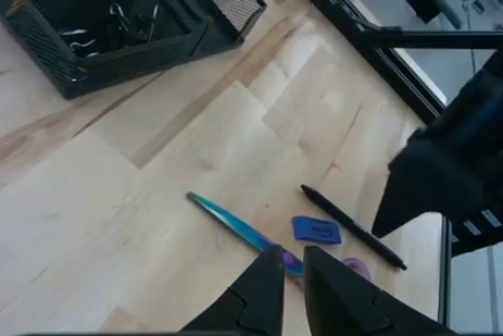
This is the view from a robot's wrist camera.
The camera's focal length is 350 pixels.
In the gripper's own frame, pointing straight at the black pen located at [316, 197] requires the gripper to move down.
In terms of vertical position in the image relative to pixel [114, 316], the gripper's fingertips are further up.
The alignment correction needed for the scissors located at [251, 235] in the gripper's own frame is 0.8 in left and 2.5 in down.
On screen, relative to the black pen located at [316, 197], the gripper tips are lower.
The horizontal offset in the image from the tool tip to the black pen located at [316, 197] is 1.6 in right.
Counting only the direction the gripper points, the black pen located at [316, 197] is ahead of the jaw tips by 8.6 in.
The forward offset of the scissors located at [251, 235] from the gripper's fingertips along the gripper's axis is 5.8 in.
